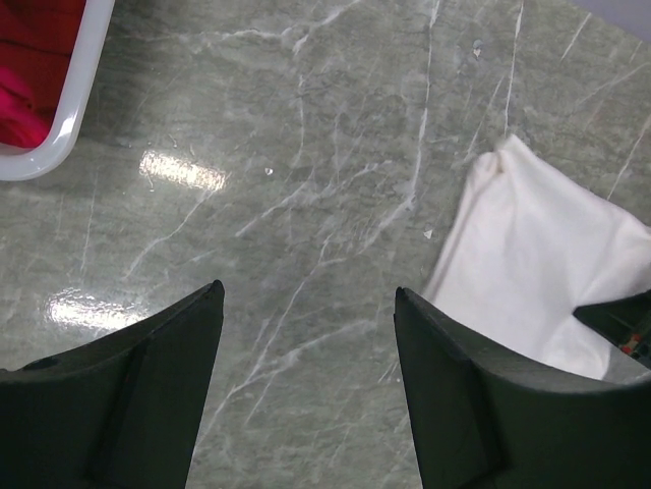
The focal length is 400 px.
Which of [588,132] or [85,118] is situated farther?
[588,132]

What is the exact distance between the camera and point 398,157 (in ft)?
1.314

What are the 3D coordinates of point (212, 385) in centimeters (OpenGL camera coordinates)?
(-10.6, -13.1, -37.6)

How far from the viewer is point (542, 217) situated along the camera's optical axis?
1.490 ft

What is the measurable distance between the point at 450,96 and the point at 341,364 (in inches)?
11.70

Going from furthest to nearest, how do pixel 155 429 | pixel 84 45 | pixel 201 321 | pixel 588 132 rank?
pixel 588 132 → pixel 84 45 → pixel 201 321 → pixel 155 429

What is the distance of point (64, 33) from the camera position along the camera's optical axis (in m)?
0.240

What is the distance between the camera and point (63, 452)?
0.063 metres

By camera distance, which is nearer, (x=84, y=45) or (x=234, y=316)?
(x=84, y=45)

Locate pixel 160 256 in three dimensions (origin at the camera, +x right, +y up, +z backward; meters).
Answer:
(-0.145, -0.008, -0.352)

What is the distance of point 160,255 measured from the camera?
35.2 centimetres

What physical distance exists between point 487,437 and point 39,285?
37.3 centimetres

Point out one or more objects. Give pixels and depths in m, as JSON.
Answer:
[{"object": "white shirt", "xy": [539, 276], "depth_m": 0.462}]

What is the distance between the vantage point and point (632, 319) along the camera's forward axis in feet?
1.362

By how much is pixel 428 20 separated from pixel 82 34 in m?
0.312

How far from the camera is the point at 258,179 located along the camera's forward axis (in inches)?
14.45

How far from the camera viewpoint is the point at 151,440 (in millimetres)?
90

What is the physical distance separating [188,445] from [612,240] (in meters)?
0.545
